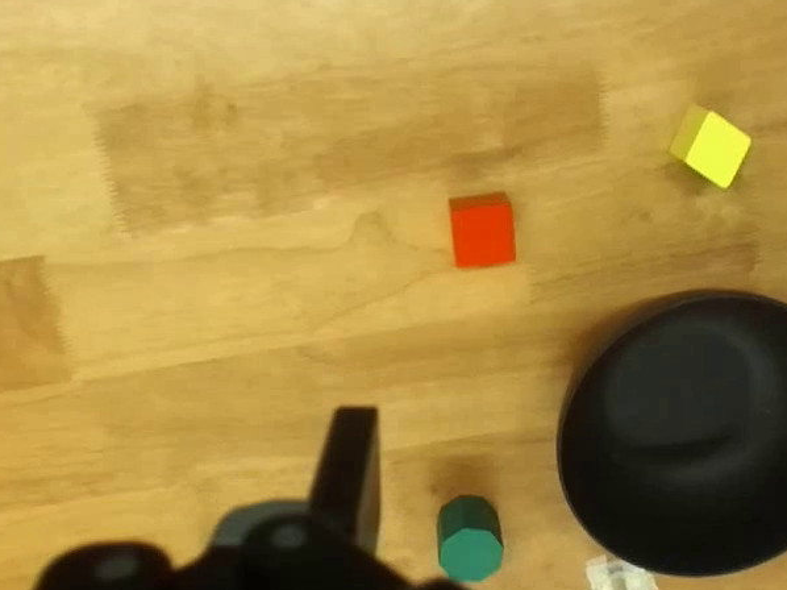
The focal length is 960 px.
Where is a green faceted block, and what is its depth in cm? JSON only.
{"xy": [470, 539], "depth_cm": 56.8}
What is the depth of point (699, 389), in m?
0.579
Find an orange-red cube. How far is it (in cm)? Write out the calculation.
Location: (486, 232)
Edges: (479, 195), (486, 266)
Size in pixels = √((486 − 479)² + (266 − 195)²) = 71 px
True size ≈ 3.9 cm
Depth = focal length × true size ÷ size in pixels = 960 × 3.9 ÷ 71 = 52.7 cm
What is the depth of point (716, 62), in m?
0.517
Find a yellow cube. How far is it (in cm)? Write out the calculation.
Location: (716, 146)
Edges: (681, 127), (741, 165)
Size in pixels = √((741 − 681)² + (165 − 127)²) = 71 px
True size ≈ 3.8 cm
Depth = focal length × true size ÷ size in pixels = 960 × 3.8 ÷ 71 = 51.4 cm
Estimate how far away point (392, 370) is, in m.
0.570
